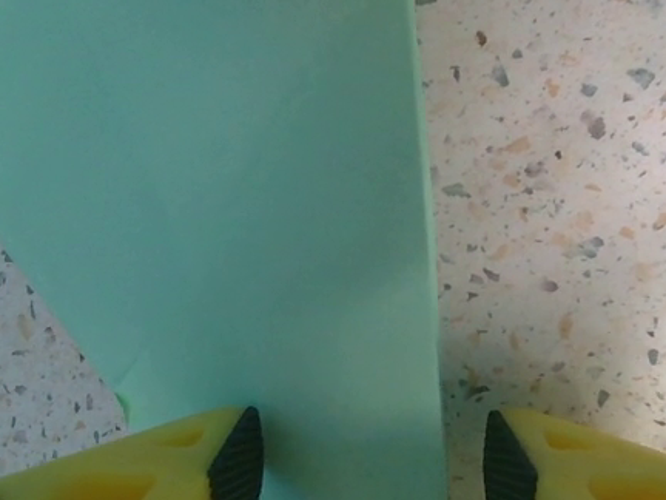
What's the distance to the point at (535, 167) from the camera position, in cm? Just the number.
9.3
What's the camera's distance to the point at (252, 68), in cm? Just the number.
10.3
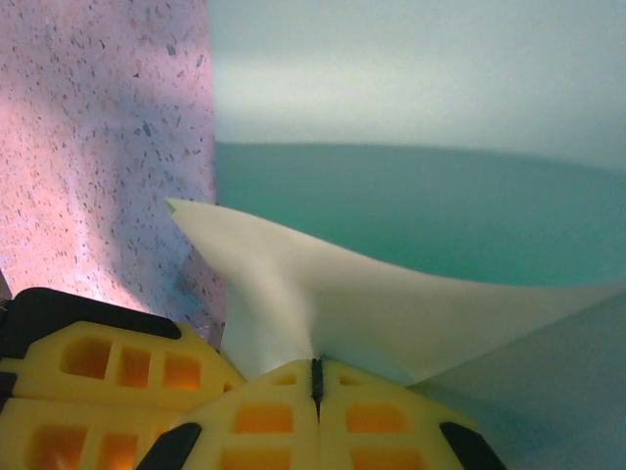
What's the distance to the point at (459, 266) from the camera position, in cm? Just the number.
6.8
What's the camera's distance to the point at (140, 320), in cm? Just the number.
10.3
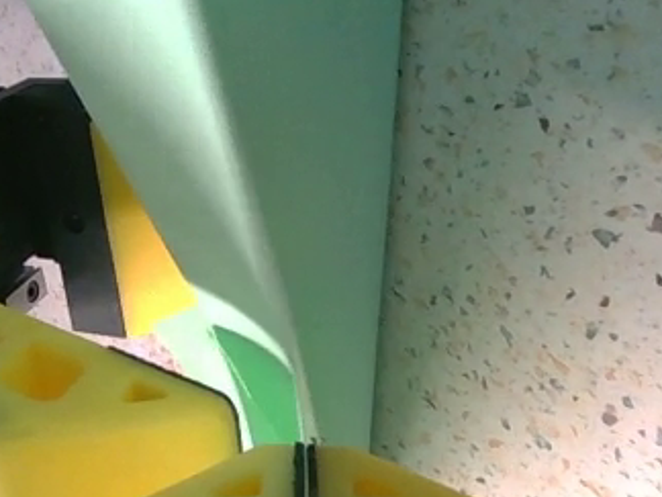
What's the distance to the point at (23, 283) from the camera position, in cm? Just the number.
20.2
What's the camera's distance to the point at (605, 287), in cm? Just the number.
13.8
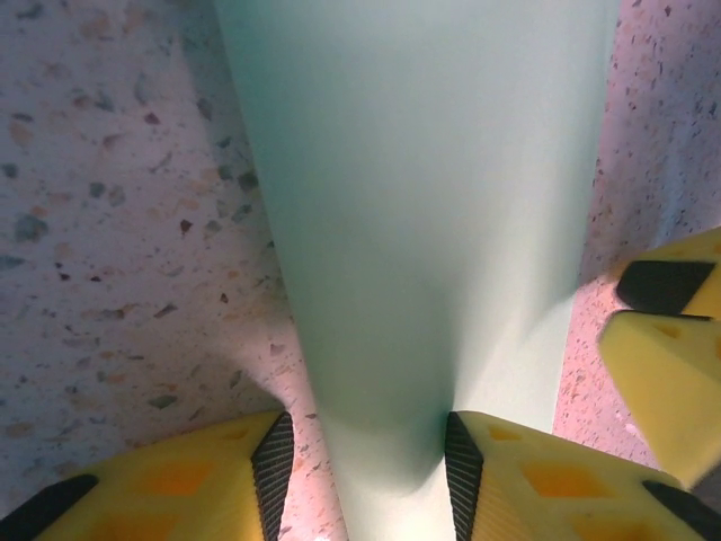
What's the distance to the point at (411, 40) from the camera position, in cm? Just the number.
7.0
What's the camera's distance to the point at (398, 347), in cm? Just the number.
9.4
